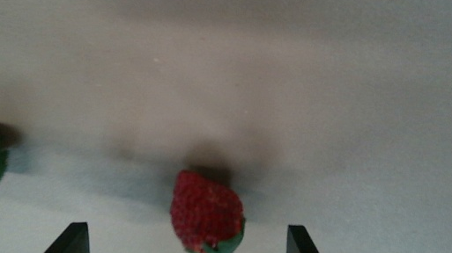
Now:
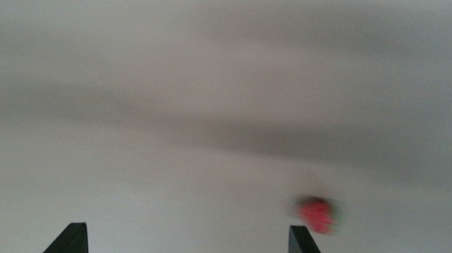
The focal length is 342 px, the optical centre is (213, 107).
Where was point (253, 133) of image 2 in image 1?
out of view
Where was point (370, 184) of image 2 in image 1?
[66, 102]
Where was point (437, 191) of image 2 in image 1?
[220, 118]
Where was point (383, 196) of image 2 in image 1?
[106, 129]
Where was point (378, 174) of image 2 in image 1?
[71, 75]
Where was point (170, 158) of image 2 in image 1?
out of view
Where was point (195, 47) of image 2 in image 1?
out of view
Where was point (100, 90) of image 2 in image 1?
out of view
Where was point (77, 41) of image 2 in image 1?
out of view
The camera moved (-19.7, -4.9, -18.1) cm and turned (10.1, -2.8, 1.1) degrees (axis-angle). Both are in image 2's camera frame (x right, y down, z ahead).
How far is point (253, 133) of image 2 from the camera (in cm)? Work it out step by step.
In image 1: out of view, so can't triangulate
Estimated depth ≈ 30.4 cm
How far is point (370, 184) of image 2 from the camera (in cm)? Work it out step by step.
In image 1: (66, 102)
Lens distortion: small
Without the rotation = (66, 102) rotated by (-10.1, 2.8, -1.1) degrees = (84, 165)
Shift in x = 84 − 370 = -286 px
Pixels from centre = 84 − 213 = -129 px
Depth = (focal length × move right − pixels from centre × move ahead) / shift = (342 × (-19.7) − (-129) × (-18.1)) / (-286) = (-6737.4 − 2334.9) / (-286) = -9072.3 / (-286) = 31.7 cm
